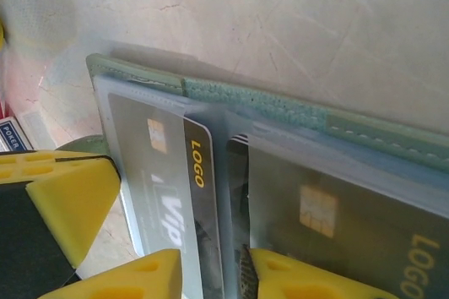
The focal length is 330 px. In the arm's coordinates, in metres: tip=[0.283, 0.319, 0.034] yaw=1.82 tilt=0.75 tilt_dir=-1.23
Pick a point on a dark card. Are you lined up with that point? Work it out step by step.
Dark card: at (196, 182)
Spot straight below the gripper: (238, 242)
Error right in the picture ≈ -0.016 m
Error up in the picture ≈ 0.015 m
Picture right, in the arm's axes = (cos(yaw), sin(yaw)) = (cos(1.82), sin(1.82)) = (-0.247, 0.969)
Picture up, in the arm's axes = (-sin(yaw), cos(yaw)) = (-0.969, -0.247)
Move = error right × picture right + error up × picture up = -0.016 × (-0.247, 0.969) + 0.015 × (-0.969, -0.247) = (-0.011, -0.019) m
Target = tip + move = (0.283, 0.319) + (-0.011, -0.019) = (0.272, 0.300) m
Distance to move = √((-0.011)² + (-0.019)²) = 0.022 m
Lined up (within 0.02 m)? 0.022 ≥ 0.02, so no
